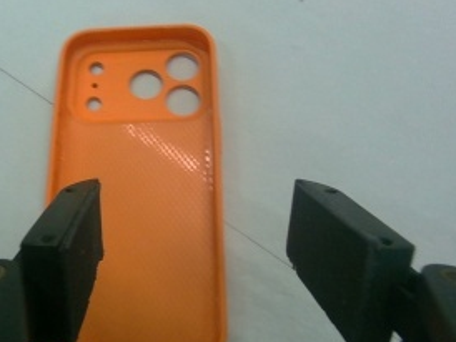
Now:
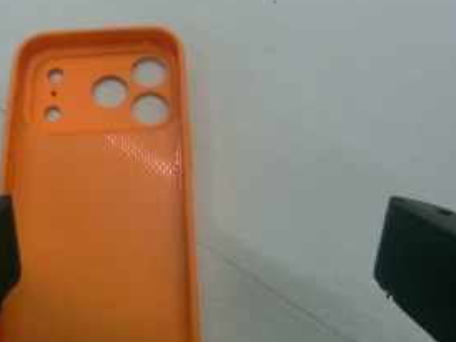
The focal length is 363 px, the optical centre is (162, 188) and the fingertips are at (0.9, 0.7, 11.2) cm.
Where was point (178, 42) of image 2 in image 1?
[210, 39]
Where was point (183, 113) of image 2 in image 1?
[214, 105]
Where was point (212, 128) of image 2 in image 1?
[240, 120]
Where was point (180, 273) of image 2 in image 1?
[209, 251]
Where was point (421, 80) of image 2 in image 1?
[439, 78]
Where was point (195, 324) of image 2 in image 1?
[221, 294]
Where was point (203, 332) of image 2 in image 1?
[228, 302]
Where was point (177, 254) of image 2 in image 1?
[206, 233]
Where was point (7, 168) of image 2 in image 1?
[55, 153]
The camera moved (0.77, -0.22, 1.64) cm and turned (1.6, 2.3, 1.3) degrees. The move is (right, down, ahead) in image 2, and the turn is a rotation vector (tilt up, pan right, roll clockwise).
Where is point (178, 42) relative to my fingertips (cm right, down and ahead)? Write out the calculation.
Same point in image 1: (210, 39)
Lens distortion: small
Corrected for the turn = (210, 39) rotated by (-1.6, -2.3, -1.3) degrees = (192, 50)
Shift in x = 192 − 178 = 14 px
Pixels from centre = 192 − 162 = 30 px
Depth = (focal length × move right − pixels from centre × move ahead) / shift = (363 × 0.77 − 30 × 1.64) / 14 = (279.51 − 49.2) / 14 = 230.31 / 14 = 16.5 cm
Right of the camera = (x − centre x) × depth / focal length = (178 − 162) × 16.5 / 363 = 0.7 cm
Down from the camera = (y − centre y) × depth / focal length = (42 − 188) × 16.5 / 363 = -6.6 cm
Offset = (right, down, depth) − fingertips = (0.7, -6.6, 16.5) − (0.9, 0.7, 11.2) = (-0.2, -7.3, 5.3) cm
If I closed now, would that point be between the fingertips? no
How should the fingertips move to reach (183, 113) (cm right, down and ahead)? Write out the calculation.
Same point in image 1: (214, 105)
Lens distortion: small
Corrected for the turn = (214, 105) rotated by (-1.6, -2.3, -1.3) degrees = (197, 115)
Shift in x = 197 − 183 = 14 px
Pixels from centre = 197 − 162 = 35 px
Depth = (focal length × move right − pixels from centre × move ahead) / shift = (363 × 0.77 − 35 × 1.64) / 14 = (279.51 − 57.4) / 14 = 222.11 / 14 = 15.9 cm
Right of the camera = (x − centre x) × depth / focal length = (183 − 162) × 15.9 / 363 = 0.9 cm
Down from the camera = (y − centre y) × depth / focal length = (113 − 188) × 15.9 / 363 = -3.3 cm
Offset = (right, down, depth) − fingertips = (0.9, -3.3, 15.9) − (0.9, 0.7, 11.2) = (0.0, -4.0, 4.7) cm
If I closed now, would that point be between the fingertips? no
